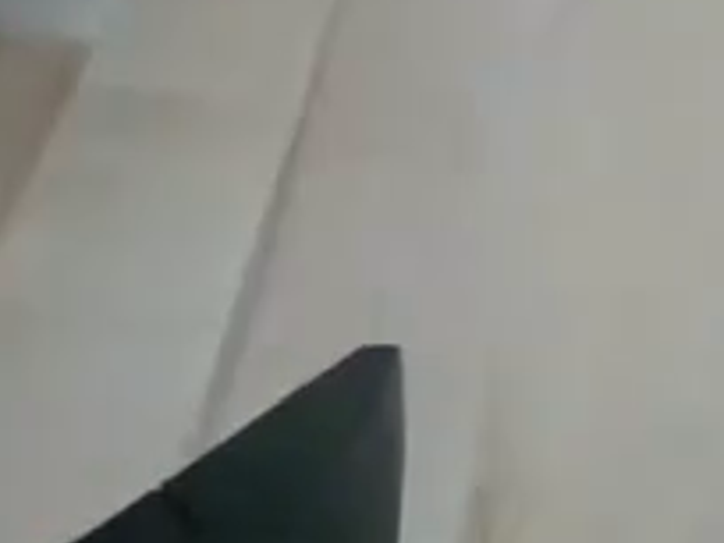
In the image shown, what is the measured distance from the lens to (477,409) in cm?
18.3

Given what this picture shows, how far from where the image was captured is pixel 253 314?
0.644ft

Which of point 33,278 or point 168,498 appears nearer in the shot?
point 168,498

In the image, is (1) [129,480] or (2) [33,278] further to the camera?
(2) [33,278]

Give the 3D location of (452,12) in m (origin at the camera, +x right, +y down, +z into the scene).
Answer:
(0.019, -0.053, 0.232)

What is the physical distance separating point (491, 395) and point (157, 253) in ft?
0.207

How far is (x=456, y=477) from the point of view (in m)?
0.177

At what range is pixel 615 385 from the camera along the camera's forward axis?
0.599ft

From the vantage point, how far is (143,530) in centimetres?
7.1

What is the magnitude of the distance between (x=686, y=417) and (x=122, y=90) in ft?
0.401

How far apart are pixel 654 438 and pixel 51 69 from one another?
13.5 centimetres

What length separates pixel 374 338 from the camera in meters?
0.191

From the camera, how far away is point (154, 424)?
187 millimetres

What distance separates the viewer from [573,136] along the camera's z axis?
211 millimetres

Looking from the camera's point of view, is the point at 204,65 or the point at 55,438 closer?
the point at 55,438

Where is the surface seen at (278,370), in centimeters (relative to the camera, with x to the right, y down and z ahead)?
(-1.3, 1.6, 19.0)

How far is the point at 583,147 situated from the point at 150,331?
83 millimetres

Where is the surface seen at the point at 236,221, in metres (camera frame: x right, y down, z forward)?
(-0.021, -0.009, 0.207)

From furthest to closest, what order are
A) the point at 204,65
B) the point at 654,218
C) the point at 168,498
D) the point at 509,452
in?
the point at 204,65 > the point at 654,218 > the point at 509,452 > the point at 168,498

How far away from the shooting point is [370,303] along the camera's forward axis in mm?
195

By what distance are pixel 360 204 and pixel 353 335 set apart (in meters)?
0.027

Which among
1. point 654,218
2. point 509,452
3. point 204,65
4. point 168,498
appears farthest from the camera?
point 204,65

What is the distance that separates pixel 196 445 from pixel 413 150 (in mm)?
66
